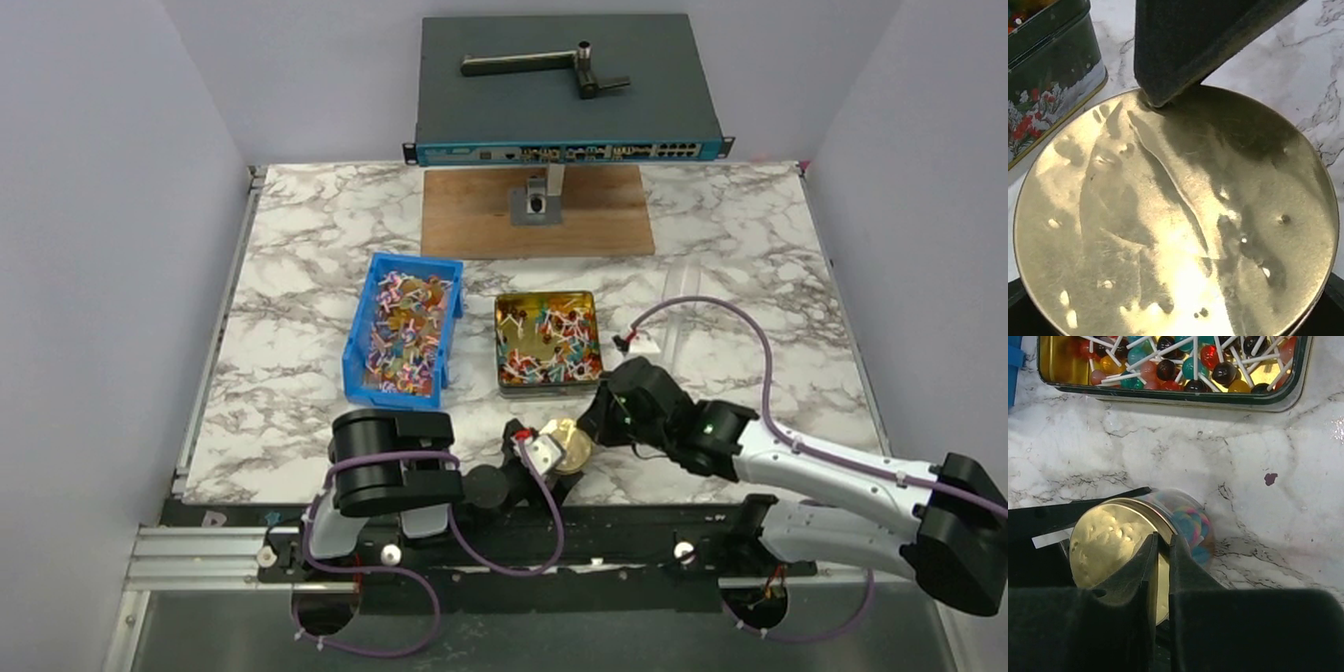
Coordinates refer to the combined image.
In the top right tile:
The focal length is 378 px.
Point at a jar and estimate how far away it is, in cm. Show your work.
Position in the image: (1179, 236)
Edges: (1014, 235), (1335, 222)
Apparent size = sqrt((1335 - 1014)^2 + (235 - 222)^2) = 321 px
Actual size ≈ 7.9 cm
Distance from the camera = focal length * actual size / apparent size = 378 * 7.9 / 321 = 9.3 cm
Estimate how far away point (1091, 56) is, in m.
0.19
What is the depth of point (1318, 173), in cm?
9.9
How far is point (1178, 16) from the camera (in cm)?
8.7
